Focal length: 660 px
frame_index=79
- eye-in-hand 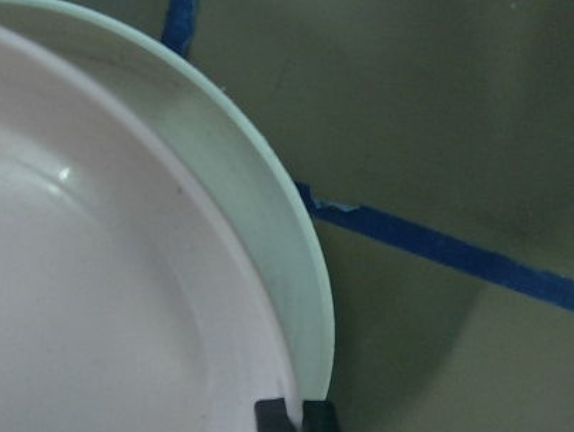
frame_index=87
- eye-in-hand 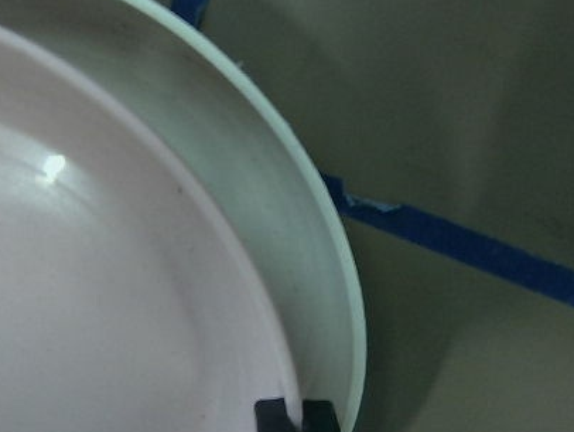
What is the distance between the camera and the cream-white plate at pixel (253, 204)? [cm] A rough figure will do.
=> 18
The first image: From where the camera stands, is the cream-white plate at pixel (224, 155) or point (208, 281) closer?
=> point (208, 281)
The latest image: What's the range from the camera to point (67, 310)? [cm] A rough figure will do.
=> 17
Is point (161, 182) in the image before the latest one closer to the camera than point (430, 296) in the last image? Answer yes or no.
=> yes
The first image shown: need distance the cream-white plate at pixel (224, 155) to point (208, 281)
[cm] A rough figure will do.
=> 4
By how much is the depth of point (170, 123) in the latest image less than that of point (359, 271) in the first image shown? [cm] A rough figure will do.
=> 4
